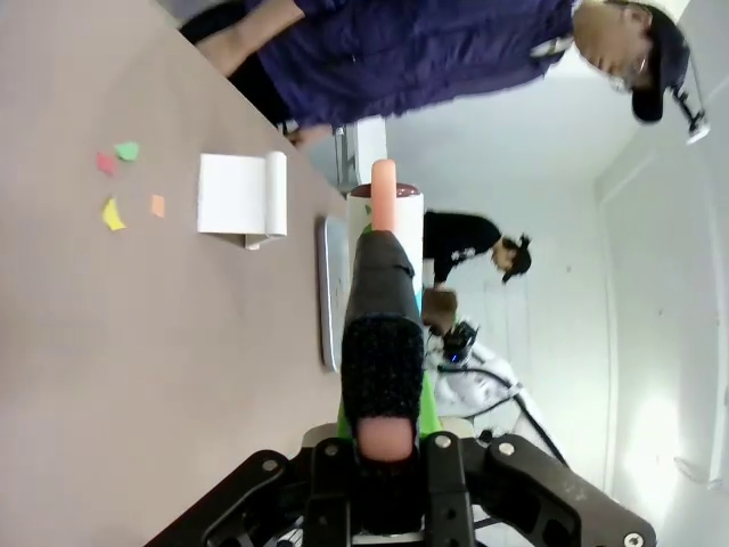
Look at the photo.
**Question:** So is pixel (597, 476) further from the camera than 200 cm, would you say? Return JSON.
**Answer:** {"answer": true}

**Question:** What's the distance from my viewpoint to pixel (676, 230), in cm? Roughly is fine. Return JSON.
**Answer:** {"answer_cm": 270}

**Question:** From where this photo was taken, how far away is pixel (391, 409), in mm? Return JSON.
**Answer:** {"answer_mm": 96}

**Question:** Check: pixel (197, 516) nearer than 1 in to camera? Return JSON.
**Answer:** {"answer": false}

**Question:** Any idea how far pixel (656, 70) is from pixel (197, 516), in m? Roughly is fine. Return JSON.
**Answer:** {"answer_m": 0.92}

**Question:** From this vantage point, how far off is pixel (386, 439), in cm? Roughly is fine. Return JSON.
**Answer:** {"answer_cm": 10}

